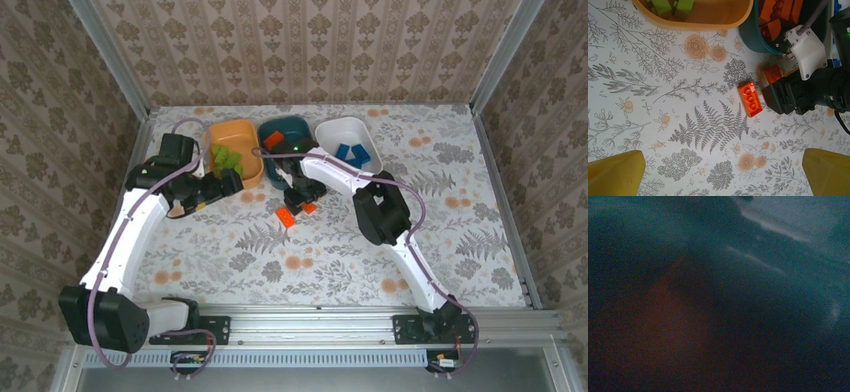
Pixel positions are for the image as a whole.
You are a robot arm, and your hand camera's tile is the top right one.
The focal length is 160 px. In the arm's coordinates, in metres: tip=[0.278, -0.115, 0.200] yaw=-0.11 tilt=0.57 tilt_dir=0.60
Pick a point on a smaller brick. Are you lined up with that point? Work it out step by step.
Smaller brick: pixel (773, 74)
Spot straight below the gripper: (672, 110)
Error right in the image ≈ 0.199 m
Error up in the image ≈ 0.058 m
Image right, in the arm's axes = (cos(yaw), sin(yaw)) = (cos(-0.11), sin(-0.11)) = (0.994, -0.110)
Image up, in the arm's axes = (-sin(yaw), cos(yaw)) = (0.110, 0.994)
Move = error right · image right + error up · image up = 0.199 · (0.994, -0.110) + 0.058 · (0.110, 0.994) = (0.204, 0.036) m
Goal = tip + move = (0.278, -0.115) + (0.204, 0.036) = (0.482, -0.079) m
Length of the move = √(0.204² + 0.036²) = 0.207 m
Lined up (within 0.02 m)? 0.207 ≥ 0.02, so no
